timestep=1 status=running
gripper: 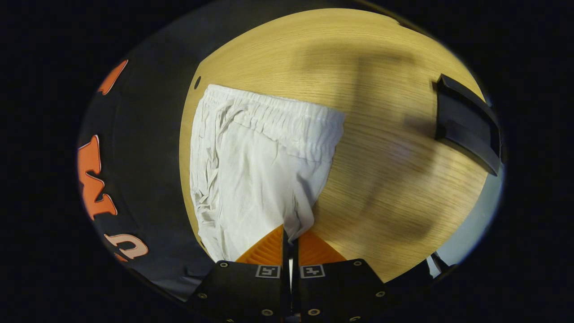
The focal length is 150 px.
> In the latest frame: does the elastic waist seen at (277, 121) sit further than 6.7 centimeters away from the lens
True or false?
true
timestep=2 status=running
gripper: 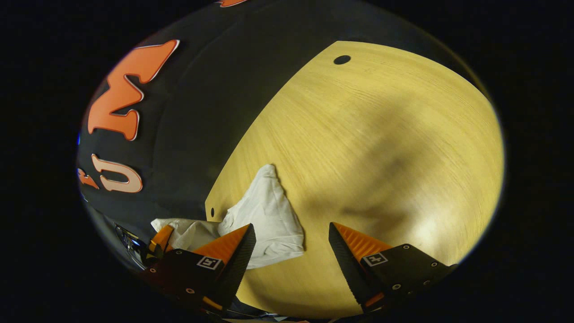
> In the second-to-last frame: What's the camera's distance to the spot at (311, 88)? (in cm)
13 centimeters
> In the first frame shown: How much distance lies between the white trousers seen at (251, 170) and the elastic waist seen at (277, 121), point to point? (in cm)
7 centimeters
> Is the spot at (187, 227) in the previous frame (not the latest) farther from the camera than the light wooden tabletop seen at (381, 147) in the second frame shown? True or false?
true
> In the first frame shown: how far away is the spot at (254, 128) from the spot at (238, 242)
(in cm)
22 centimeters
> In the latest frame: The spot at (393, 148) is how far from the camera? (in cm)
17 centimeters
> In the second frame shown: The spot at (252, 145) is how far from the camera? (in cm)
47 centimeters
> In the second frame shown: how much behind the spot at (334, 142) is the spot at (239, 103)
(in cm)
19 centimeters
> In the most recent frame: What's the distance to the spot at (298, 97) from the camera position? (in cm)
36 centimeters
